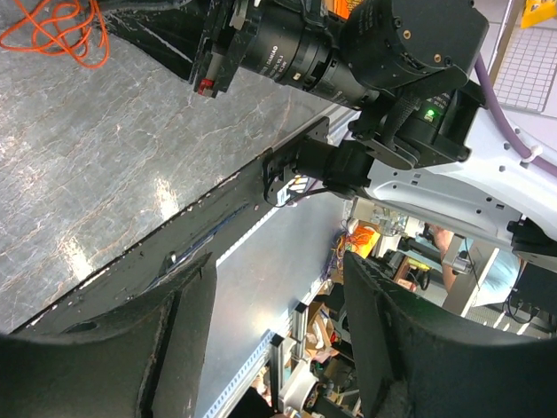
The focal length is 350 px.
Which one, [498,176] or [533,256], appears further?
[533,256]

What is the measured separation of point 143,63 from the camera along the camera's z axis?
11.89 inches

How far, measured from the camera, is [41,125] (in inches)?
9.93

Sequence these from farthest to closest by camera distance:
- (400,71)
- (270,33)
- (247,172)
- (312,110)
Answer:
(312,110) > (247,172) > (270,33) > (400,71)

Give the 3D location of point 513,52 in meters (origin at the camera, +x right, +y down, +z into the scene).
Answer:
(0.337, -0.223, 0.489)

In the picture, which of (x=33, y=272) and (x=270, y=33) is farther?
(x=33, y=272)

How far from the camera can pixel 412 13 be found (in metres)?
0.177

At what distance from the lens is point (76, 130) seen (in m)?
0.275

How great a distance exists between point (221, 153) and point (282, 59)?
220mm

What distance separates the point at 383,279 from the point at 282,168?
460 mm

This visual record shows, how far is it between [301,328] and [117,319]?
91.9cm

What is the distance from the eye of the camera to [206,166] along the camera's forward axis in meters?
0.422

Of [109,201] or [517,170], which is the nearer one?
[517,170]

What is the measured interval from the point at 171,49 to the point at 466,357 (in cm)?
26.3

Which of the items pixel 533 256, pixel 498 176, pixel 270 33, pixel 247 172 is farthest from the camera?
pixel 247 172

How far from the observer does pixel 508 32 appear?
399mm

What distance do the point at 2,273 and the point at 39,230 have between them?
4.0cm

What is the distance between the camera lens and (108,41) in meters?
0.270

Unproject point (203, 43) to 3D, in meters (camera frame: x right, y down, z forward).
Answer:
(-0.048, -0.106, 0.222)

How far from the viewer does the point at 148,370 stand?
0.070m

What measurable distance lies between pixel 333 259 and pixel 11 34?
906 mm

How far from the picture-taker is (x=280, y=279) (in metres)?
0.747

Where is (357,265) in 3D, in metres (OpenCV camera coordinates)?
(0.027, 0.019, 0.119)
